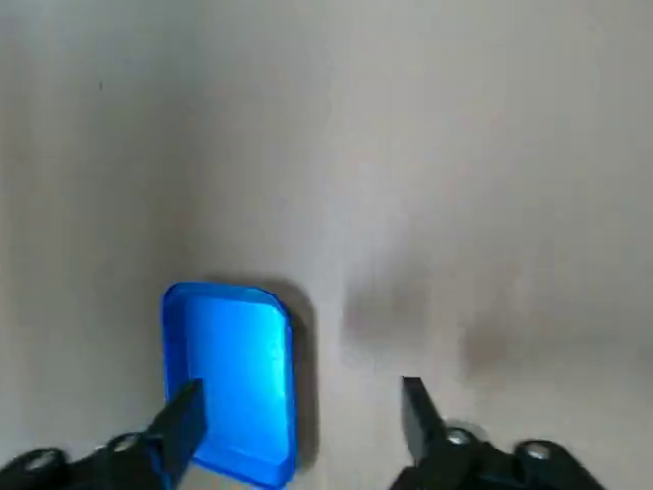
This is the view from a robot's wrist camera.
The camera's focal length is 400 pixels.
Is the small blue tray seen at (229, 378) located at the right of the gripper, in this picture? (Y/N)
N

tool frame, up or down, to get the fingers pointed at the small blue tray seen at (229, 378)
down

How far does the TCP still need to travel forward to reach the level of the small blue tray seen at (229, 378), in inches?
around 2.5 in

